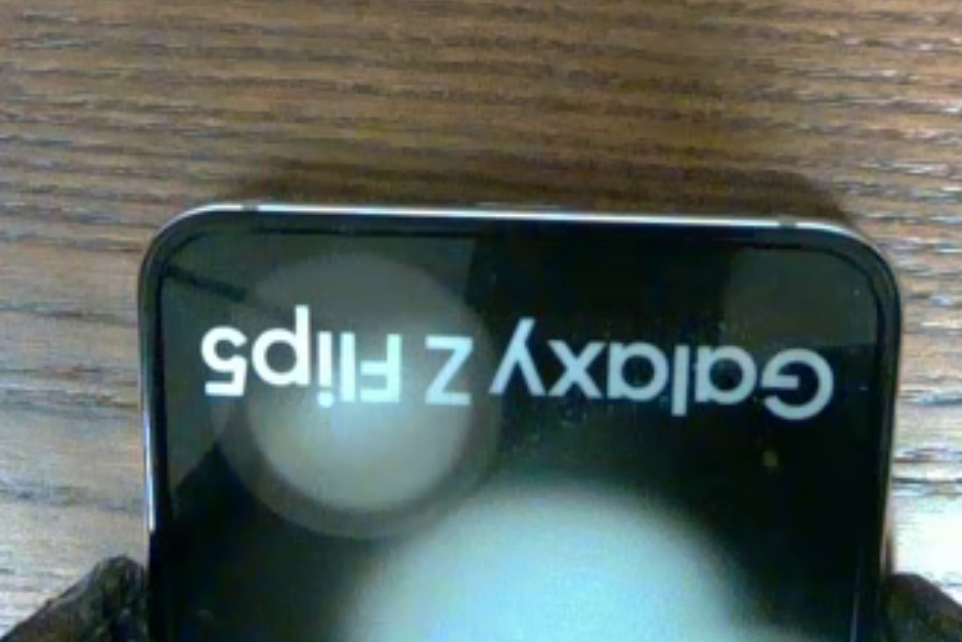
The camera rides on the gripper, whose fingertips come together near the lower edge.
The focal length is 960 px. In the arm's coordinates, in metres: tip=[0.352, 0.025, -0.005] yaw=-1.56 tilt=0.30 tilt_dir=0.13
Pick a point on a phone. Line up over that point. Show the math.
Phone: pixel (520, 420)
Where the gripper would land: (532, 622)
Offset right in the picture ≈ -0.001 m
Offset up in the picture ≈ 0.023 m
Picture right, in the arm's axes = (cos(yaw), sin(yaw)) = (cos(-1.56), sin(-1.56)) = (0.011, -1.000)
Picture up, in the arm's axes = (-sin(yaw), cos(yaw)) = (1.000, 0.011)
Move = offset right × picture right + offset up × picture up = -0.001 × (0.011, -1.000) + 0.023 × (1.000, 0.011) = (0.023, 0.001) m
Goal = tip + move = (0.352, 0.025) + (0.023, 0.001) = (0.375, 0.026) m
Distance to move = √(0.023² + 0.001²) = 0.023 m
Lined up before moving (within 0.02 m)? 0.023 ≥ 0.02, so no
